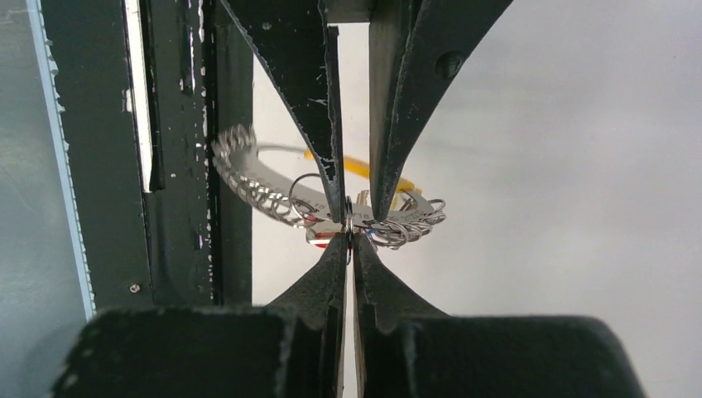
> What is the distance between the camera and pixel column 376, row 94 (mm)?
123
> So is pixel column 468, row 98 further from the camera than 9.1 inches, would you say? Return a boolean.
true
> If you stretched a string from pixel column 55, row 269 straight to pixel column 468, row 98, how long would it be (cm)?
43.9
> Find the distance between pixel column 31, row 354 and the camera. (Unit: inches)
15.0
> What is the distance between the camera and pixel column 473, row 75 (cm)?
33.4
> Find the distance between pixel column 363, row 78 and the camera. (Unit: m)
0.323
